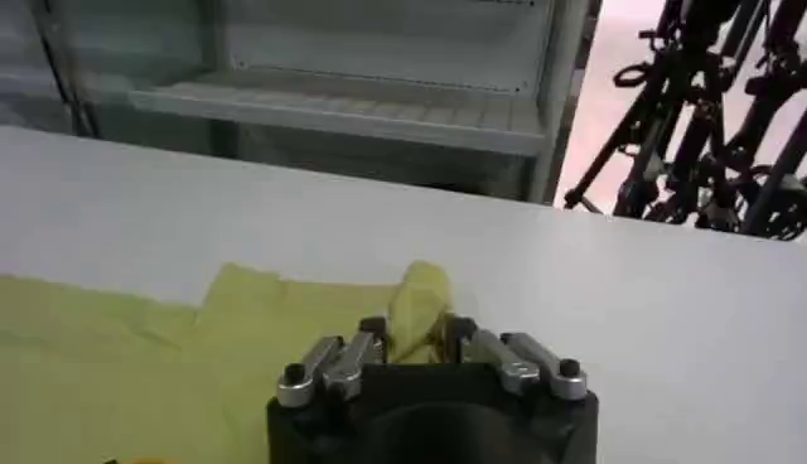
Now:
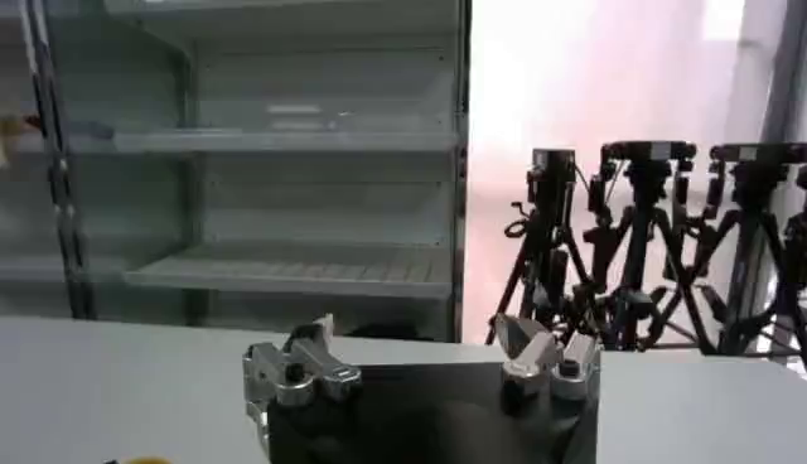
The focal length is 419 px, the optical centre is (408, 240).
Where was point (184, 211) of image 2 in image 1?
[203, 24]
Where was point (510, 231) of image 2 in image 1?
[621, 78]
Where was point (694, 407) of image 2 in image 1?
out of view
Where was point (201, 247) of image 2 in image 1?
[225, 73]
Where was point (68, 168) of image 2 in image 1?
out of view
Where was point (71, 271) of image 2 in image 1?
[64, 85]
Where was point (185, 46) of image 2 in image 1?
out of view
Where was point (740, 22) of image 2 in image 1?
out of view
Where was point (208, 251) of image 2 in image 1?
[234, 78]
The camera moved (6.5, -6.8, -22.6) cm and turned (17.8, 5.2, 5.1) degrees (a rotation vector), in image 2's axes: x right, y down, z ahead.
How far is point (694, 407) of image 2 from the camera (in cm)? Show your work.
Same point in image 1: out of view, so can't triangulate
Estimated depth ≈ 44.4 cm
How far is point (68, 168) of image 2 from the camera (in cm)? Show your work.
Same point in image 1: out of view, so can't triangulate
Estimated depth ≈ 99.2 cm
